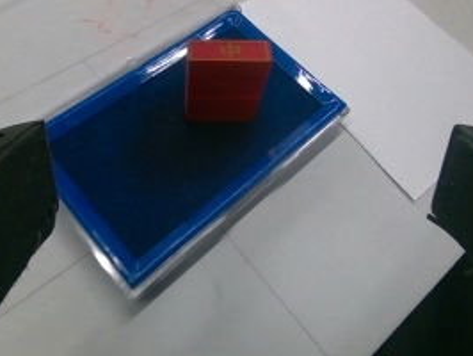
Any idea how wide the red block is (centimetres)? Just the number.
Answer: 3.1
Now find how far the red block at 228,63 is from the white paper sheet at 416,86. [centimetres] Just the number.
Answer: 13.4
